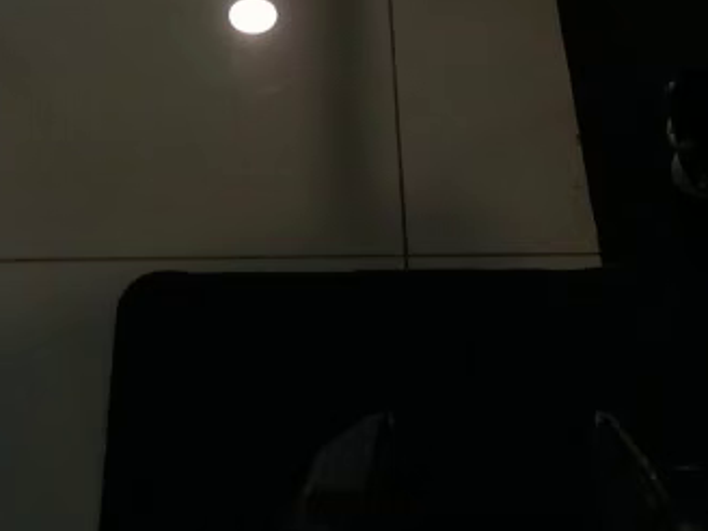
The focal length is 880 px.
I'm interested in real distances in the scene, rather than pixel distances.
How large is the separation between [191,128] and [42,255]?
0.189 metres

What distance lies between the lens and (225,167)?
88.3cm

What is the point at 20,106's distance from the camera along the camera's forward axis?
909 mm

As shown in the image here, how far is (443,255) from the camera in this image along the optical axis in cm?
83.7

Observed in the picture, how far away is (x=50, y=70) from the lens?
3.056 ft

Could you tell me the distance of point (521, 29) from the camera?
3.221 feet

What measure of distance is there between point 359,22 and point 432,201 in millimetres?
237

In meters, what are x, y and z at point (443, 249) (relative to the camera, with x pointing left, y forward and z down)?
(-0.087, 0.841, -0.015)

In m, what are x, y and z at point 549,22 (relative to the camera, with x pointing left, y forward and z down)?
(-0.219, 0.990, -0.270)

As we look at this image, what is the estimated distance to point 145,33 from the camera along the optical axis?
0.960 metres

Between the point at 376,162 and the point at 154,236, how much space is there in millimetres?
225

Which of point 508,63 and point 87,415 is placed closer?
point 87,415

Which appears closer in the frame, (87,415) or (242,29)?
(87,415)

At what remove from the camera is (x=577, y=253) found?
32.95 inches

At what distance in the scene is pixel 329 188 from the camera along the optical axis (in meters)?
0.874

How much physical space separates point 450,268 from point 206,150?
0.269 metres

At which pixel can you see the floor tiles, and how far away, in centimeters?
(171,83), 92.9 centimeters
